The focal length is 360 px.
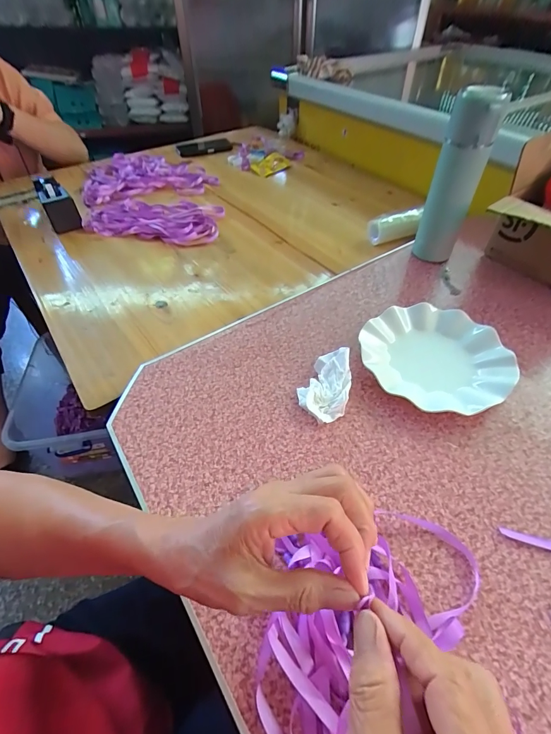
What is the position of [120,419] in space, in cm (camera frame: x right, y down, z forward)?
(-18.7, 6.3, 42.9)

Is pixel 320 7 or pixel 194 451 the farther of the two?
pixel 320 7

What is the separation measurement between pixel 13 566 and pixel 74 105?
2.550m

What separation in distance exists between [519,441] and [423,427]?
4.06 inches

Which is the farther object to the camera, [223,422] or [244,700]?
[223,422]

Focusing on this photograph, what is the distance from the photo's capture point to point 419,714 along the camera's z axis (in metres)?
0.172

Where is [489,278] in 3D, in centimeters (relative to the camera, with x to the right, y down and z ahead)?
(35.3, -14.7, 58.7)

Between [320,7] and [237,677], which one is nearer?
[237,677]

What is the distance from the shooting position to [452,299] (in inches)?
21.96

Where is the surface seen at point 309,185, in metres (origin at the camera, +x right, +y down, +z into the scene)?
(0.090, -0.485, 0.949)

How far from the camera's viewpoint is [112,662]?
1.163ft

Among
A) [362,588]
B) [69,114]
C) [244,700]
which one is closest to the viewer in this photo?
[362,588]

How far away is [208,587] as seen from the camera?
207mm

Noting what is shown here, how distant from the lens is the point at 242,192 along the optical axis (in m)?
0.920

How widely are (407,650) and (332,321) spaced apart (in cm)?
41.6

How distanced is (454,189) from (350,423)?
38.8 cm

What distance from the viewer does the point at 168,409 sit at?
17.26 inches

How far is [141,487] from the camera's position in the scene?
372mm

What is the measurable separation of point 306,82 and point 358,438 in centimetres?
98.9

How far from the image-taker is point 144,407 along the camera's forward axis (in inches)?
17.32

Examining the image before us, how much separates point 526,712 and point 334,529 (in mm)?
222

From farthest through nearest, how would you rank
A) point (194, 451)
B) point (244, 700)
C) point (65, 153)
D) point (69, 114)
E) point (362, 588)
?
point (69, 114) → point (65, 153) → point (194, 451) → point (244, 700) → point (362, 588)

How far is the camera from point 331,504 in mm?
207
